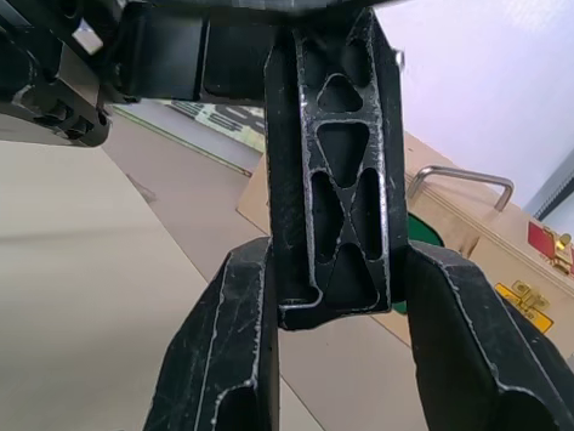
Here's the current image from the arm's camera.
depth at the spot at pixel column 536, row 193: 28.6 inches
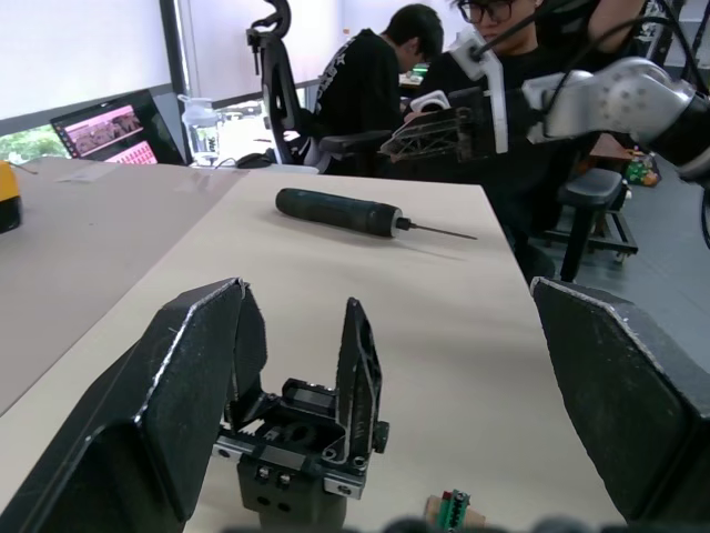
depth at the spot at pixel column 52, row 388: 12.2 inches
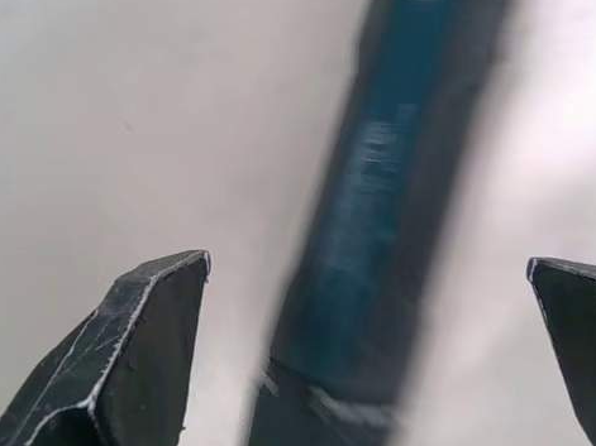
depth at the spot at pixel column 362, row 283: 4.2 inches
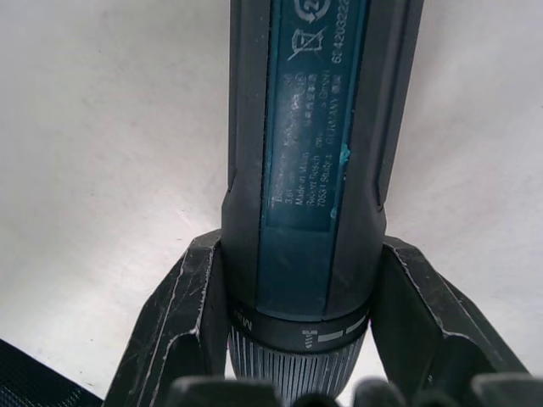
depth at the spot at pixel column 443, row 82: 3.3 inches
